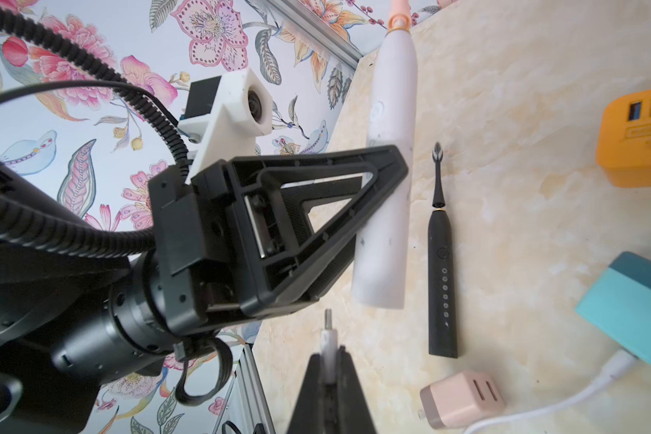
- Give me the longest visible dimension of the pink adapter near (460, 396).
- 58 mm
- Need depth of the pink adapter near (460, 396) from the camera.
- 190 mm
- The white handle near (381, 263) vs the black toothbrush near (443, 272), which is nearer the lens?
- the white handle
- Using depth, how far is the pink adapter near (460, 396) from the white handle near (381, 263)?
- 149 mm
